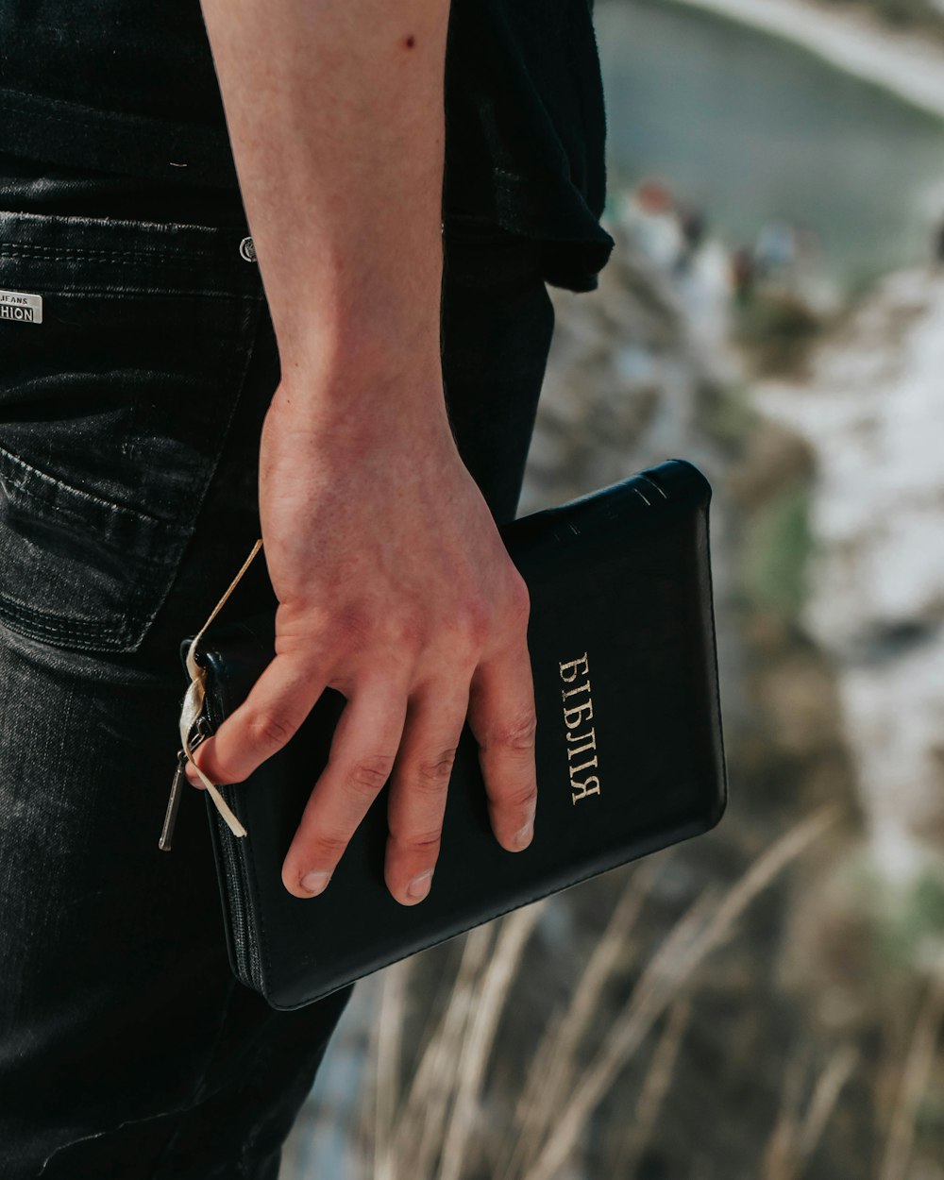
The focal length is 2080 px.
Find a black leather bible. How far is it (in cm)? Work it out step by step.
Position in the image: (581, 751)
Edge pixels: (232, 954), (709, 586)
Apparent span = √((709 − 232)² + (954 − 586)²) = 602 px
Actual span ≈ 21.0 cm
Depth = focal length × actual span / apparent span = 2080 × 21.0 / 602 = 72.6 cm
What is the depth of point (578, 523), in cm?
72.3
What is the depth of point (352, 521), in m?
0.617
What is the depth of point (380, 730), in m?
0.633
